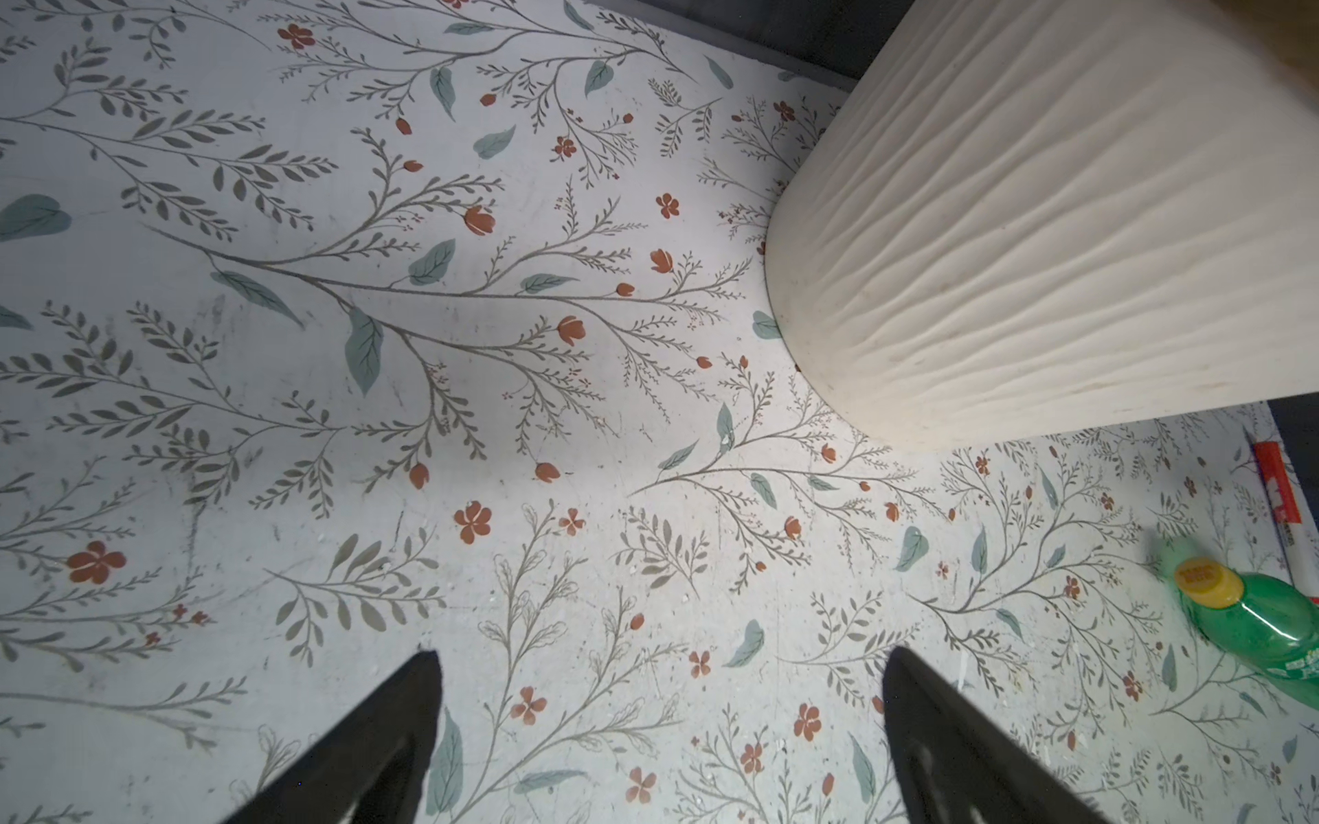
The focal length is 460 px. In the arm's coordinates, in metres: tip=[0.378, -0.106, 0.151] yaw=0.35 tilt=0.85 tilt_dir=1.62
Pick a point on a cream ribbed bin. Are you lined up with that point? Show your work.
Cream ribbed bin: pixel (1035, 235)
Spot straight below the gripper: (561, 626)
Gap right in the image: about 0.136 m
Gap up in the image: about 0.125 m
Image right, in the arm's axes = (cos(yaw), sin(yaw)) = (cos(0.35), sin(0.35)) = (0.939, 0.343)
Image up, in the arm's axes = (-sin(yaw), cos(yaw)) = (-0.343, 0.939)
Move = gap right * image right + gap up * image up = 0.136 * (0.939, 0.343) + 0.125 * (-0.343, 0.939) = (0.085, 0.164) m
Goal = tip + move = (0.378, -0.106) + (0.085, 0.164) = (0.463, 0.058) m
Distance to move = sqrt(0.085^2 + 0.164^2) = 0.185 m
Lined up (within 0.02 m)? 0.185 >= 0.02, so no
